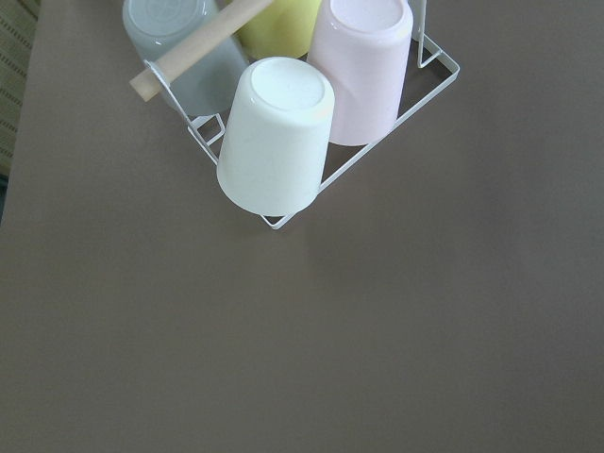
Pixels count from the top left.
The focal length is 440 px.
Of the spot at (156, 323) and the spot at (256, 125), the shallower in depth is the spot at (256, 125).
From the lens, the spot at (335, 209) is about 40 cm away.
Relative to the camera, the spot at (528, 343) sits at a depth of 37 cm.
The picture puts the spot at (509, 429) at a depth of 35 cm.
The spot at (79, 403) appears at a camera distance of 37 cm.
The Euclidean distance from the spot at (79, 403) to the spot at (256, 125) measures 29 cm.
